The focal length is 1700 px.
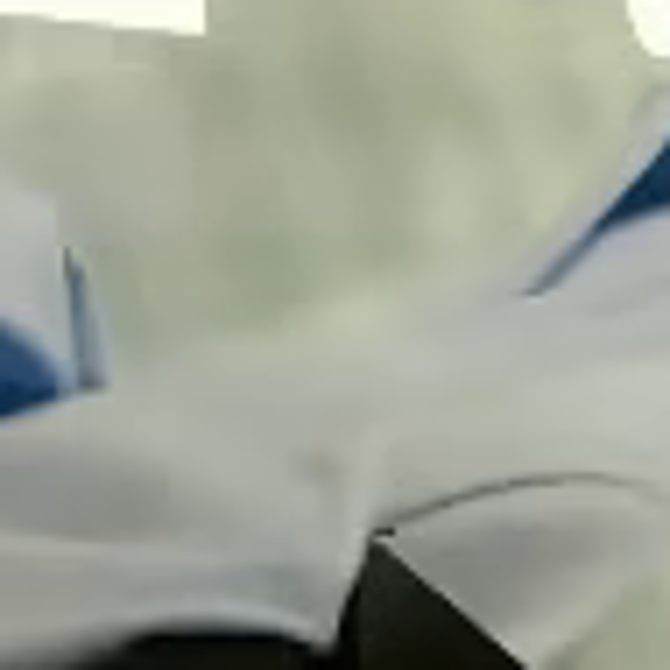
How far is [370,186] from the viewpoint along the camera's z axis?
2.283 ft

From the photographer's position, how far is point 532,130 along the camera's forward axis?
2.549 feet

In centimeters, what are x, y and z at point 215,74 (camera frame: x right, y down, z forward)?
(-4.7, -10.3, 66.5)

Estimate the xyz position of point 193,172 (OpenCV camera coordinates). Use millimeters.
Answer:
(-53, -61, 638)

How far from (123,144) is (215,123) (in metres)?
0.047

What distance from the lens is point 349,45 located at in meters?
0.723

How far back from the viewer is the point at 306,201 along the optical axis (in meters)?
0.671

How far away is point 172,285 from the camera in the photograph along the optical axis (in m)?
0.611

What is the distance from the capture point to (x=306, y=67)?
27.59 inches

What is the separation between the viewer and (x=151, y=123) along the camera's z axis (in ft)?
2.082

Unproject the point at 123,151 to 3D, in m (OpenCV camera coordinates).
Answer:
(-0.077, -0.067, 0.621)

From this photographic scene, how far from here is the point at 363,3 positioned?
2.425ft

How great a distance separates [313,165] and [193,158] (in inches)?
2.35

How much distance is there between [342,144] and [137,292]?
5.36 inches

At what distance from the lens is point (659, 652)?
0.707m
